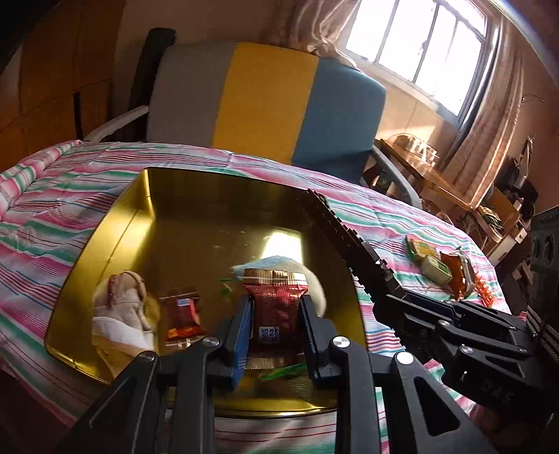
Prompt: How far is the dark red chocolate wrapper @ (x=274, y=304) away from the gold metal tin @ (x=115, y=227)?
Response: 0.222 m.

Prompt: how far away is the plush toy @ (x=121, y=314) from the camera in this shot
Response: 0.138 m.

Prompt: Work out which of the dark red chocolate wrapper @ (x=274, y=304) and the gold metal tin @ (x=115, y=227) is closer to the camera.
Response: The dark red chocolate wrapper.

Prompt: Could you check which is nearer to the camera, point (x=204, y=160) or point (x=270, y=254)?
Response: Point (x=270, y=254).

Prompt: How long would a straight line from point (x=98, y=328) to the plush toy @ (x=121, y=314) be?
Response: 0.026 m.

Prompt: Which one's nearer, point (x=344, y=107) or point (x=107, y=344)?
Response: Point (x=107, y=344).

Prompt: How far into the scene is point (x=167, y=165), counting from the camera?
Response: 0.365 m.

